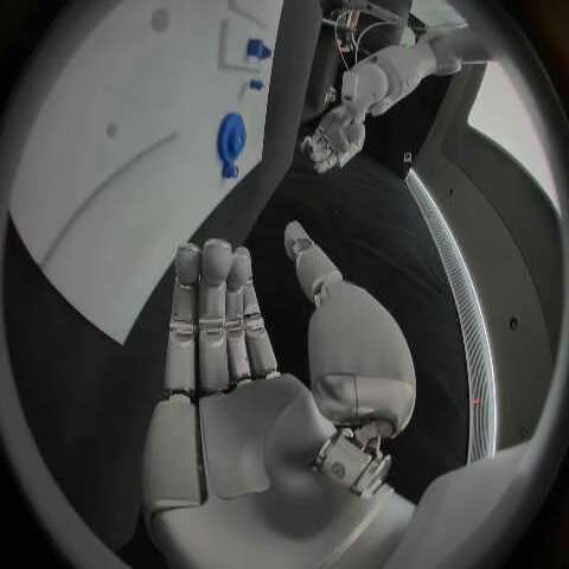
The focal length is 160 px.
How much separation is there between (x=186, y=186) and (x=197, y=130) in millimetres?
55

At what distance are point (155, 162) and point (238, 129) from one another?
0.459 feet

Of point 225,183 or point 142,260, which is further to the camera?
point 225,183

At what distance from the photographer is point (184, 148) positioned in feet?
0.417

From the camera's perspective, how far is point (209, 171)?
0.624 feet

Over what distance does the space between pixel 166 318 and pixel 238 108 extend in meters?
0.280

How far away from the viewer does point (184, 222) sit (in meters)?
0.183

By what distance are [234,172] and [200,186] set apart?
74 millimetres

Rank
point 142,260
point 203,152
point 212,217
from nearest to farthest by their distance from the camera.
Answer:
point 142,260
point 203,152
point 212,217

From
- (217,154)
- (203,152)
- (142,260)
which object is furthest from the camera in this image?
(217,154)

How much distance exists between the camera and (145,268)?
13.6 cm

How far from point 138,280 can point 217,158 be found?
0.171 metres

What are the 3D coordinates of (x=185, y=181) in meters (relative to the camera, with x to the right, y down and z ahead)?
(-0.113, -0.097, 0.155)

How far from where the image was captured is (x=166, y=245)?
0.531 feet

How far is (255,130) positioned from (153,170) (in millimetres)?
244

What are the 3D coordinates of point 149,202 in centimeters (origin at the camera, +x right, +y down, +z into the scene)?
(-12.4, -6.2, 11.3)

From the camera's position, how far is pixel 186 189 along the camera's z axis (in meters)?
0.161

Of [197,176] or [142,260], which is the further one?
[197,176]

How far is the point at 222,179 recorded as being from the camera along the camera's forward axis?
9.27 inches

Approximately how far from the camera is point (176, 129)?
0.106 metres

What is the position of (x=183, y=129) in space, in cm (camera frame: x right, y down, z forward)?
(-9.8, -12.5, 11.3)

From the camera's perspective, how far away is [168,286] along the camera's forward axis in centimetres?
19.2

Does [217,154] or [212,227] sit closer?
[217,154]
